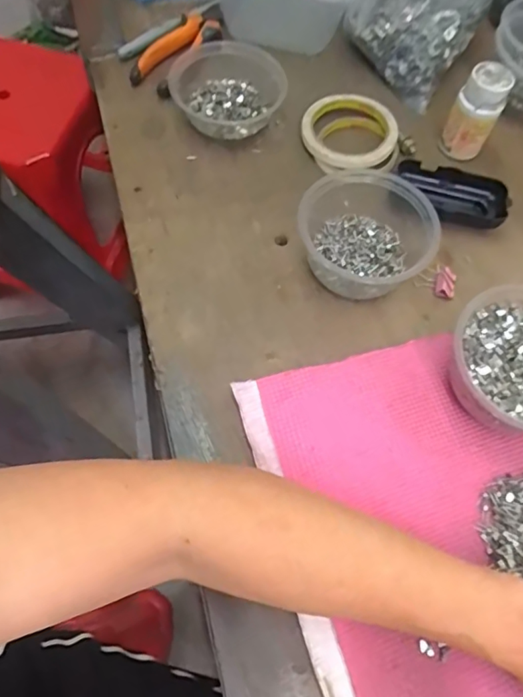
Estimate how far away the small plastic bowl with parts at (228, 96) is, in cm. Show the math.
Opposite edges: (168, 88), (288, 88)
Physical span ~ 12.4 cm
Span in pixels = 288 - 168 = 120 px
Focal length ~ 520 px
Depth = focal length * physical span / span in pixels = 520 * 12.4 / 120 = 53.7 cm
